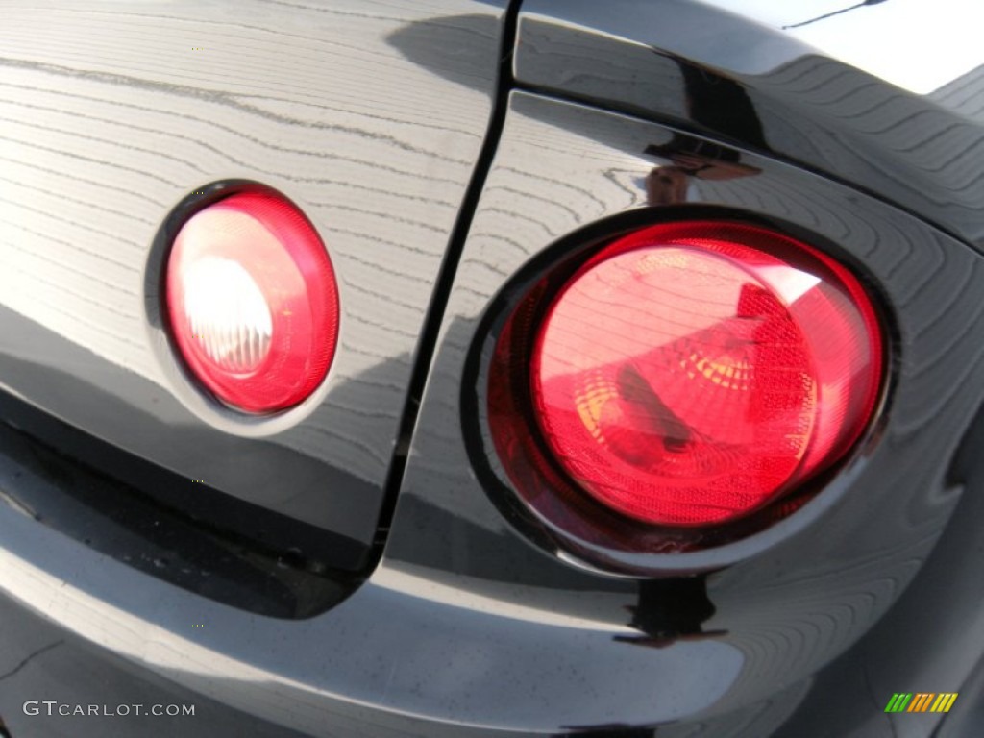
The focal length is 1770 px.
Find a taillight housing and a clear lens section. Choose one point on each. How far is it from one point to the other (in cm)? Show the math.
Taillight housing: at (682, 382), depth ≈ 80.3 cm
Clear lens section: at (228, 314), depth ≈ 86.0 cm
Difference across the image ≈ 21.8 cm
Depth difference = 86.0 - 80.3 = 5.7 cm
Straight-line distance = √(difference across the image² + depth difference²) = √(21.8² + 5.7²) = 22.5 cm
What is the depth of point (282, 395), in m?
0.86
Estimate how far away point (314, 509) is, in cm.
88.3
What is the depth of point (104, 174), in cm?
88.4
